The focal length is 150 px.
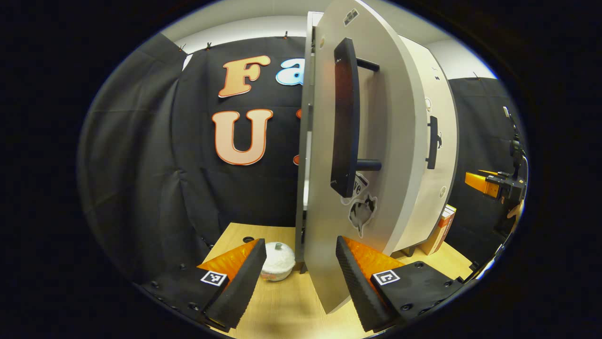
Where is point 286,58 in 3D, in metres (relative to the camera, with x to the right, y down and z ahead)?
(-0.081, -0.687, 0.615)

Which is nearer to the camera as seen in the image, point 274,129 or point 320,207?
point 320,207

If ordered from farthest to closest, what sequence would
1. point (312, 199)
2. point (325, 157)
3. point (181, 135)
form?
point (181, 135) → point (312, 199) → point (325, 157)

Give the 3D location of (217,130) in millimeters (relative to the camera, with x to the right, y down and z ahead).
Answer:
(-420, -221, 657)

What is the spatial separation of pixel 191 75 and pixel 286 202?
1009mm

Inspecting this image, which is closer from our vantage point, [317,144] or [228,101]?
[317,144]

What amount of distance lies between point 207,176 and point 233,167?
183 millimetres

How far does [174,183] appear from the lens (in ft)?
1.898

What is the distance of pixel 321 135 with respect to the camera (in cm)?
25.6

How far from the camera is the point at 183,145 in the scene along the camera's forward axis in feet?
1.993

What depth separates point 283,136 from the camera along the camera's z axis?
0.686 metres

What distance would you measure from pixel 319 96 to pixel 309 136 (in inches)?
4.01

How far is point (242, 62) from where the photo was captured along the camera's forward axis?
1.935 feet

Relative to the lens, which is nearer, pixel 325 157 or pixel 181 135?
pixel 325 157

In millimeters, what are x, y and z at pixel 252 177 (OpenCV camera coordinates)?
(-242, 44, 727)

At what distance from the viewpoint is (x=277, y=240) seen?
0.641 meters

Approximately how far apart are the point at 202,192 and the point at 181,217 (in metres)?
0.215

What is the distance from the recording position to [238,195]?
0.750 m

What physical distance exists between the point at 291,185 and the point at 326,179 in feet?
1.695

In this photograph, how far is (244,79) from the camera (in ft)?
2.014

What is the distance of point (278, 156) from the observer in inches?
27.86

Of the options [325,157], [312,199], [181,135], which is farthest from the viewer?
[181,135]

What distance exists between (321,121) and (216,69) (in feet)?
2.682
